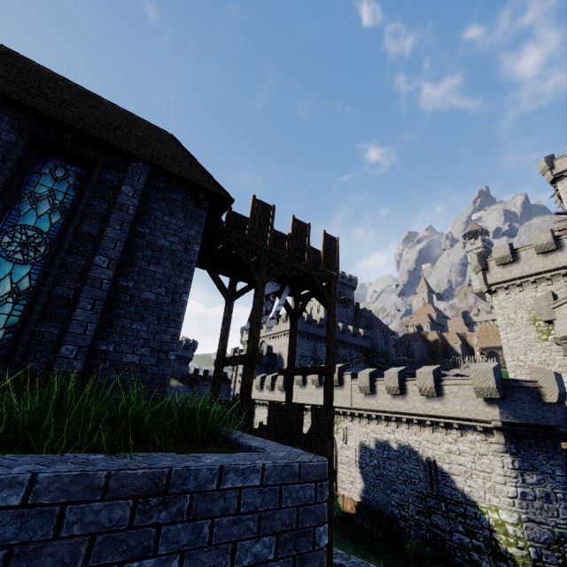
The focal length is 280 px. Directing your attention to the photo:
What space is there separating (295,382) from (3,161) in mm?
33684

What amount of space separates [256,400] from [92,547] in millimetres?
42981

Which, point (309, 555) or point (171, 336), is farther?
point (171, 336)

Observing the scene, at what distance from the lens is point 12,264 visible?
5703 millimetres

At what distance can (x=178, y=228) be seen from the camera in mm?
7871

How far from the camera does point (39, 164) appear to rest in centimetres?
644

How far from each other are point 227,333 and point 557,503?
20.9 metres

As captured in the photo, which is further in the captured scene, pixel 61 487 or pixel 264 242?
pixel 264 242

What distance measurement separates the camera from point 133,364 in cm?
637

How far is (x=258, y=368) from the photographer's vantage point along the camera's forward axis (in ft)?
168

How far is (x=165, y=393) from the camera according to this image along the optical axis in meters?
6.57

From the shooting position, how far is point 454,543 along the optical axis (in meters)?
18.1

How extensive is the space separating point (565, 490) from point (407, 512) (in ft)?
32.3

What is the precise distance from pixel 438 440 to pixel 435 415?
180cm

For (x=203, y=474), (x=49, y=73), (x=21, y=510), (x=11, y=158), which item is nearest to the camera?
(x=21, y=510)

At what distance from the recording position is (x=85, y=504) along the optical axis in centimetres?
194

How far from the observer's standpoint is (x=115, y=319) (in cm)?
642

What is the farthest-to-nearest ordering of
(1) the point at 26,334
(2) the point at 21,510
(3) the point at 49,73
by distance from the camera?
(3) the point at 49,73 → (1) the point at 26,334 → (2) the point at 21,510

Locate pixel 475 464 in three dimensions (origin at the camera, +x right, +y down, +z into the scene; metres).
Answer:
(12.42, 11.73, 18.36)

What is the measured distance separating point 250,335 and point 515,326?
26.0 metres

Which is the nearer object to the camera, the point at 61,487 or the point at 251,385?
the point at 61,487

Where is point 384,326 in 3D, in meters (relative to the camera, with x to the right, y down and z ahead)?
(23.39, 9.99, 65.94)

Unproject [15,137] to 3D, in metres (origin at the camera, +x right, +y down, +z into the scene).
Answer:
(-5.79, -3.15, 6.12)
